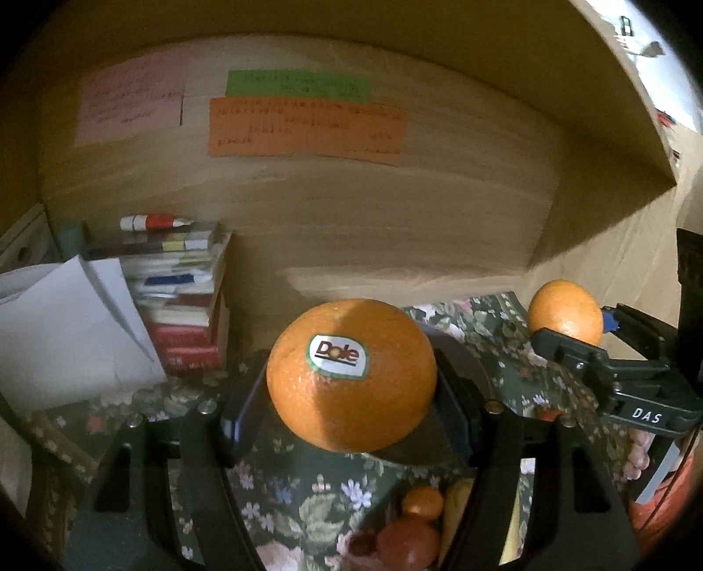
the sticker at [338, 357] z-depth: 84 millimetres
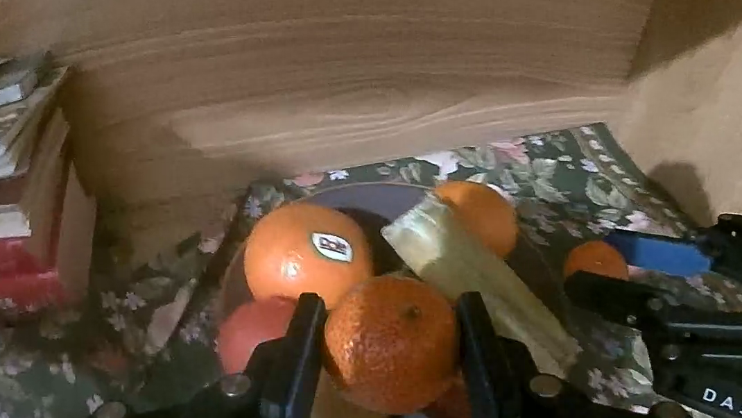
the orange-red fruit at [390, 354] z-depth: 95 millimetres
